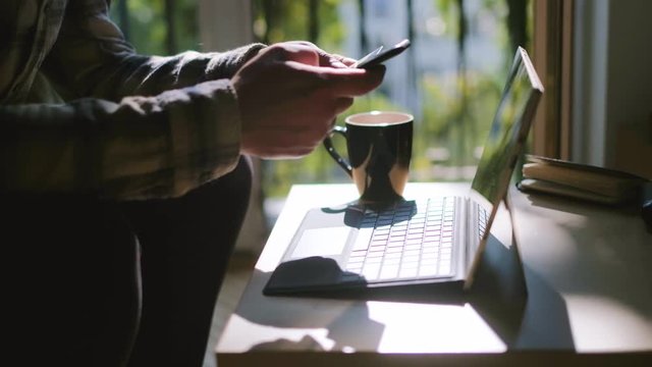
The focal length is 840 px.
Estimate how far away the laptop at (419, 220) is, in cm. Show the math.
Edges: (264, 295), (541, 83)
Actual size ≈ 35.1 cm
Apparent size = sqrt((541 - 264)^2 + (295 - 83)^2) = 349 px
Distance from the camera = focal length * actual size / apparent size = 840 * 35.1 / 349 = 84.5 cm
